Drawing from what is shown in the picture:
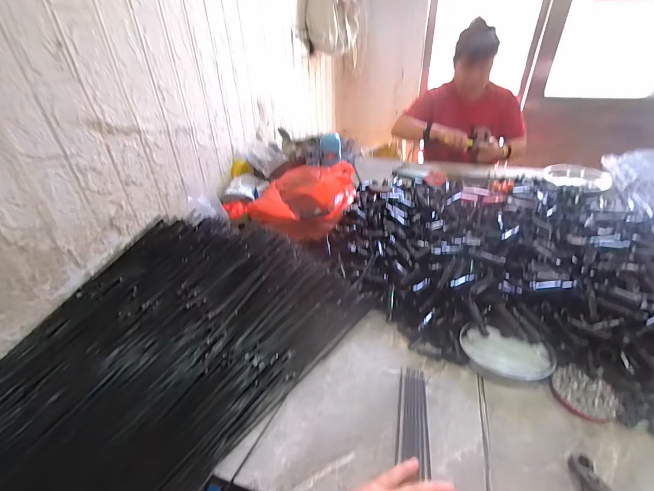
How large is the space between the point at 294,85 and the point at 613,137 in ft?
5.60

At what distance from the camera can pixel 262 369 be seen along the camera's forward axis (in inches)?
18.71

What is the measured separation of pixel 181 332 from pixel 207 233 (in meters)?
0.26

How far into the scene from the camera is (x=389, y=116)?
1804 mm

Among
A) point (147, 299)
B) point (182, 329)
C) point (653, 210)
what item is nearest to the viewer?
point (182, 329)

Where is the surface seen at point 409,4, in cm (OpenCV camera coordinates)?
(38.2, -112.0, 148.6)

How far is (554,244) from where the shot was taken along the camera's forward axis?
60.6 centimetres

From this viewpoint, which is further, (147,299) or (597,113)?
(597,113)

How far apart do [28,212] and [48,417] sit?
11.39 inches

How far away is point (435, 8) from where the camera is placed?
5.042ft

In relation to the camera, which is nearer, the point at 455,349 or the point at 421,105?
the point at 455,349

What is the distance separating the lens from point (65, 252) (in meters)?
0.53

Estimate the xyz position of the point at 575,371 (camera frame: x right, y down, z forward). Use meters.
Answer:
(0.373, 0.189, 0.481)

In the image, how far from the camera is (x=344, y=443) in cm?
42.1

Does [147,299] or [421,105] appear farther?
[421,105]

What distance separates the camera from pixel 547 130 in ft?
5.66

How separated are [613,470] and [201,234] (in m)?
0.74

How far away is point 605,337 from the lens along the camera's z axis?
1.599 ft

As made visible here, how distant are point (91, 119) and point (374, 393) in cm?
64.0

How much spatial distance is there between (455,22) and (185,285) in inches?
79.78

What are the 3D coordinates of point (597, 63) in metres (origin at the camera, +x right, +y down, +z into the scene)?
(1.325, -0.892, 1.569)

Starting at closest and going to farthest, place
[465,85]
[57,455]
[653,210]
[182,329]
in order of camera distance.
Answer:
[57,455] < [182,329] < [653,210] < [465,85]

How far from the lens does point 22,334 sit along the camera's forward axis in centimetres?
49.3
